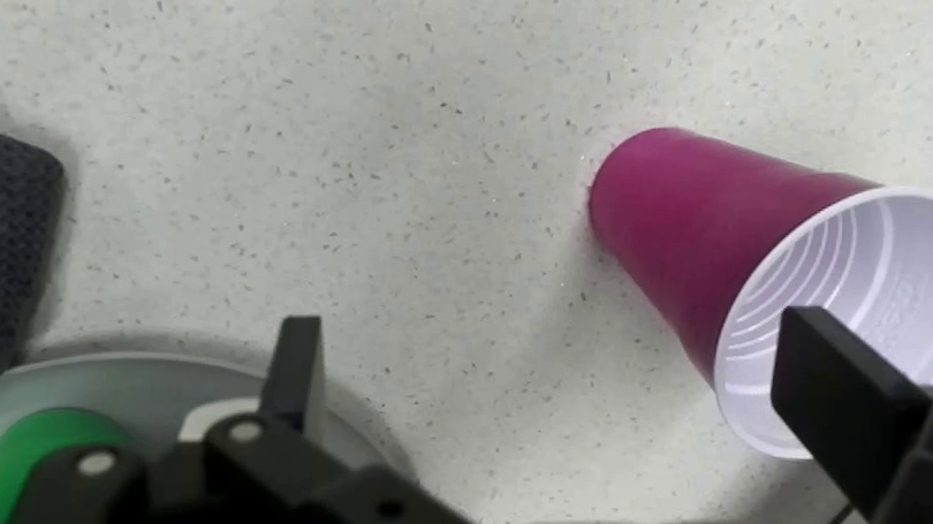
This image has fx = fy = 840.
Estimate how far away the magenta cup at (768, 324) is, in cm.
25.4
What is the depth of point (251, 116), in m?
0.299
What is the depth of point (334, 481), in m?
0.096
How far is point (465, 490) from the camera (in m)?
0.397
